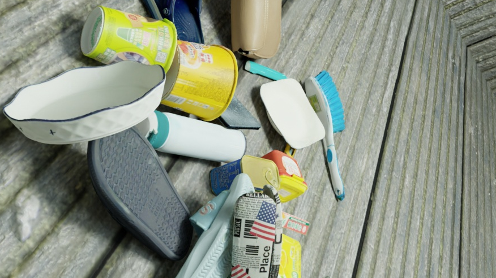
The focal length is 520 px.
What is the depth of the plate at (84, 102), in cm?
68.0
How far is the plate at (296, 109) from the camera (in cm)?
115.7
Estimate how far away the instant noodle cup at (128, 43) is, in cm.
82.5
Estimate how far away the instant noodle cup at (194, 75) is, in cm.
88.8
